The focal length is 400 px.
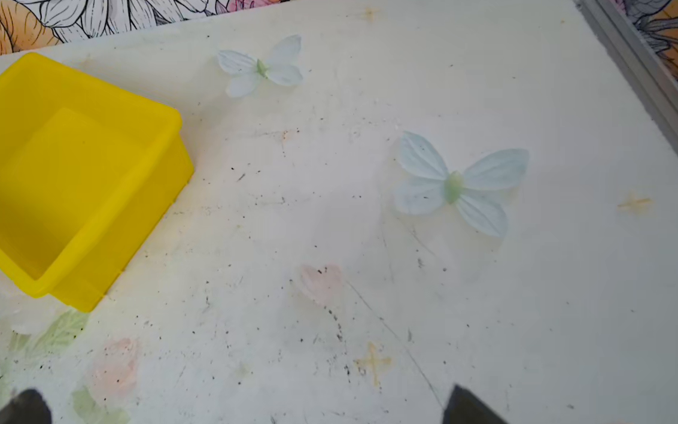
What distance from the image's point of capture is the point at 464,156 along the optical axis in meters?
0.39

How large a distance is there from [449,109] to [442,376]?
0.23 m

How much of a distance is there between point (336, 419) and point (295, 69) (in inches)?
12.88

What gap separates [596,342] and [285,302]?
20.7 cm

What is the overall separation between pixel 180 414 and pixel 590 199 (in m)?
0.35

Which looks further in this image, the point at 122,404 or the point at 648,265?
the point at 648,265

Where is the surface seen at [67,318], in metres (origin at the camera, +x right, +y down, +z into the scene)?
(-0.236, 0.089, 0.313)

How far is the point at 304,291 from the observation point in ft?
1.08

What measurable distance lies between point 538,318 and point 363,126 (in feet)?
0.66

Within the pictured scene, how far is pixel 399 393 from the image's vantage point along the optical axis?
29.8 cm

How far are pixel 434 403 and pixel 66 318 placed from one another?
29.7 centimetres

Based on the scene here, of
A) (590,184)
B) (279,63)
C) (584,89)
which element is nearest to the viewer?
(590,184)

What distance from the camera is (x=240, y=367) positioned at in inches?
11.84

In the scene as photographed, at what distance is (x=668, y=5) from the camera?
483 mm

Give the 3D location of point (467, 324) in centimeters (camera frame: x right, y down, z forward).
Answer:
(8.5, 7.3, 32.1)

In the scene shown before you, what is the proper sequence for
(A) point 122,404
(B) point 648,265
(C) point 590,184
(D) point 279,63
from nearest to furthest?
(A) point 122,404 → (B) point 648,265 → (C) point 590,184 → (D) point 279,63

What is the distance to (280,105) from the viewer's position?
0.42 meters

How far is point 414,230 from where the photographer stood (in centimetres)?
35.5

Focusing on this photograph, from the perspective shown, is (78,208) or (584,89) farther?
(584,89)

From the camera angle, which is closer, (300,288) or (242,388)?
(242,388)

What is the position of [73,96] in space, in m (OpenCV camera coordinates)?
(-0.292, -0.119, 0.382)

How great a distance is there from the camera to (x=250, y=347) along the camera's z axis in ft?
1.01

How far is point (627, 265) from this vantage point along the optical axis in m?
0.34
